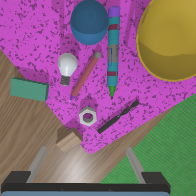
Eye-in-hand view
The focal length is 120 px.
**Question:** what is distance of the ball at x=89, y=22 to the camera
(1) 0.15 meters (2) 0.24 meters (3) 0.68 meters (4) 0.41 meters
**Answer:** (1) 0.15 meters

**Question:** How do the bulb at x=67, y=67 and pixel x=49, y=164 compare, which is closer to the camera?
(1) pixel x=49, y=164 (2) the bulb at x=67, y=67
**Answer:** (2) the bulb at x=67, y=67

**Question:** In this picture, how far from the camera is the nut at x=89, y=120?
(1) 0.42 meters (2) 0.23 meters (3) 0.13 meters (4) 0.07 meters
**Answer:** (2) 0.23 meters

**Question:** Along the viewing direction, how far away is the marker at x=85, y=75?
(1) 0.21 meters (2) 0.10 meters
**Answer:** (1) 0.21 meters

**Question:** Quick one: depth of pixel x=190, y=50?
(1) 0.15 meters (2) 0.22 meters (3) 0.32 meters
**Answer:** (2) 0.22 meters

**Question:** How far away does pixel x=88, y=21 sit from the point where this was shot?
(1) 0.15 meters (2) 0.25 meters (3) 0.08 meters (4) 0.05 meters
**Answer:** (1) 0.15 meters

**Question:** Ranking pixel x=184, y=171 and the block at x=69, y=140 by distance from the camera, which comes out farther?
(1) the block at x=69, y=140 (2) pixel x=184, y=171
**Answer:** (2) pixel x=184, y=171

